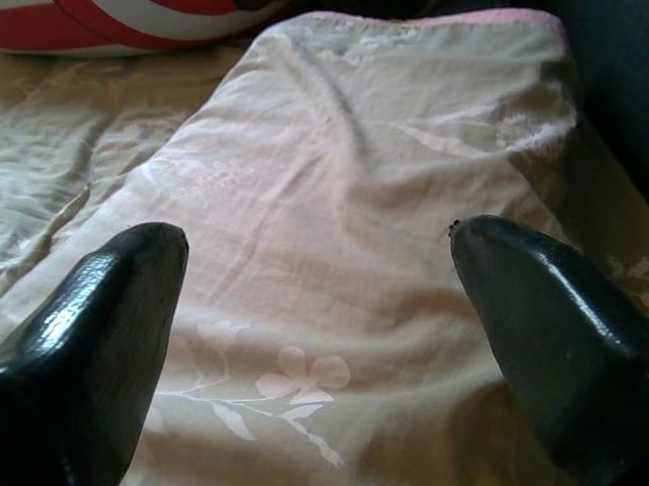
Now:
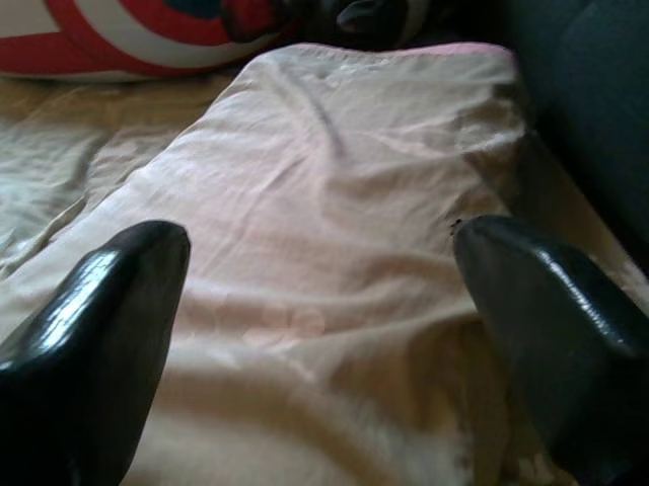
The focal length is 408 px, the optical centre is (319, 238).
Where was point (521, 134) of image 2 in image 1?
[573, 124]
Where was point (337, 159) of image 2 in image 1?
[359, 158]
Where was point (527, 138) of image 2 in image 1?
[579, 128]
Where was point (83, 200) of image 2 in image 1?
[87, 192]
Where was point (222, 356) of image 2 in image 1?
[232, 417]
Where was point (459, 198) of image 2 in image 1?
[504, 211]
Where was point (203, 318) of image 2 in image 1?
[210, 361]
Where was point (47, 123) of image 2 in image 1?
[46, 104]
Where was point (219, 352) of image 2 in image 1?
[229, 410]
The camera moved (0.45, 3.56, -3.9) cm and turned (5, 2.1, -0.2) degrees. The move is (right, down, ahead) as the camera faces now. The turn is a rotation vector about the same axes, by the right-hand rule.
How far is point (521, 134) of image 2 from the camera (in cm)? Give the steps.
Same point in image 1: (573, 124)
Lens distortion: small
Without the rotation = (573, 124) rotated by (-5, -2.1, 0.2) degrees = (548, 164)
Disparity in y = 164 - 134 = 30 px
Pixels from centre = 164 - 238 = -74 px
Depth = (focal length × move down - pixels from centre × move ahead) / disparity = (408 × 3.56 - (-74) × (-3.9)) / 30 = (1452.48 - 288.6) / 30 = 1163.88 / 30 = 38.8 cm
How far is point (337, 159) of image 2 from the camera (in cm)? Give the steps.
Same point in image 1: (359, 158)
Lens distortion: small
Without the rotation = (359, 158) rotated by (-5, -2.1, 0.2) degrees = (344, 195)
Disparity in y = 195 - 159 = 36 px
Pixels from centre = 195 - 238 = -43 px
Depth = (focal length × move down - pixels from centre × move ahead) / disparity = (408 × 3.56 - (-43) × (-3.9)) / 36 = (1452.48 - 167.7) / 36 = 1284.78 / 36 = 35.7 cm
